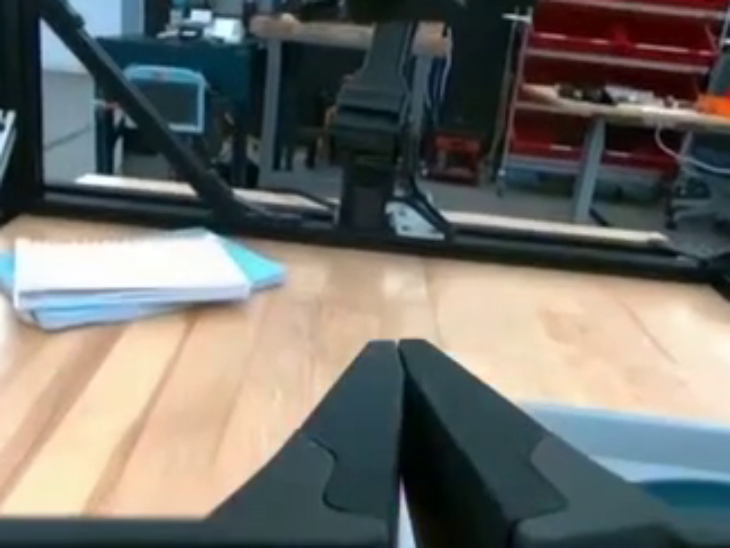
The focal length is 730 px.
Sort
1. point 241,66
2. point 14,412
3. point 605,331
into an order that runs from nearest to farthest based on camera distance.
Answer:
point 14,412
point 605,331
point 241,66

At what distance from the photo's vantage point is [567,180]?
4.002 m

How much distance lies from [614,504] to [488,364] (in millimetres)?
484

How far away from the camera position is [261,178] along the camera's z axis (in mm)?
2986

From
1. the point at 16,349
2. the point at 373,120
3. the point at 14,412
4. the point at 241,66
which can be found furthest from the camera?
the point at 241,66

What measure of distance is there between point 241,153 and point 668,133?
224.4 centimetres

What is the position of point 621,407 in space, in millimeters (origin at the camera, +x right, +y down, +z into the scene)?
(171, 89, 501)

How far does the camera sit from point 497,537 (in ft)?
0.206

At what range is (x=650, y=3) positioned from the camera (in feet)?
12.078

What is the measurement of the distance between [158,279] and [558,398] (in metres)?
0.308

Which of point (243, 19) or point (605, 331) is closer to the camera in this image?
point (605, 331)

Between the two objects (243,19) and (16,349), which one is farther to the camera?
(243,19)

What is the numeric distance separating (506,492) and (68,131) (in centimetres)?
363.5

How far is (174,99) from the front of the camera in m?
2.614

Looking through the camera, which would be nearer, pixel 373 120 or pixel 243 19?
pixel 373 120

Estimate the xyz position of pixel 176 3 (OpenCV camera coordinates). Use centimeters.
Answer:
(-72.4, -103.8, 269.0)

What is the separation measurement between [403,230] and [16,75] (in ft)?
1.356

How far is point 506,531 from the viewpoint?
6.1cm

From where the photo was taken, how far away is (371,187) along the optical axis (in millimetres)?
743

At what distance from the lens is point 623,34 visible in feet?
12.344

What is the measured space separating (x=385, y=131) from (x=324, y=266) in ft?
0.477

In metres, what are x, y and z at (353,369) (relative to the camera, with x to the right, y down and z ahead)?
(-0.002, 0.012, 0.092)

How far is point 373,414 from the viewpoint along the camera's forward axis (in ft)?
0.257
